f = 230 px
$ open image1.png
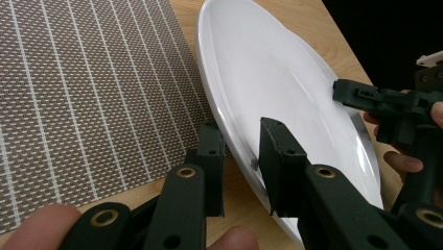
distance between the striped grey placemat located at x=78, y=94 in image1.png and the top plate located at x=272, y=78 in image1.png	0.135 m
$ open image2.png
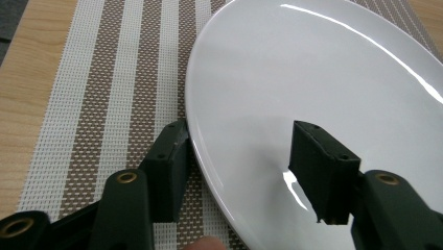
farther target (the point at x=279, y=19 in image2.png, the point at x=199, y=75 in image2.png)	the point at x=279, y=19 in image2.png
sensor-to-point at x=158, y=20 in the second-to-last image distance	0.169 m
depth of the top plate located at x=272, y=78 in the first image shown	0.184 m
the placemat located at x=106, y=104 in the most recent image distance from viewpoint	0.112 m
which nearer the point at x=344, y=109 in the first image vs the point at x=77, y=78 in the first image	the point at x=77, y=78 in the first image
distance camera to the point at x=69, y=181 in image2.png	0.094 m
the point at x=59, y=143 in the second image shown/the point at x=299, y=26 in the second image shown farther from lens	the point at x=299, y=26 in the second image shown
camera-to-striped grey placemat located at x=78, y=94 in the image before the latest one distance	0.112 m
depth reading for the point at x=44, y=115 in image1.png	0.099 m
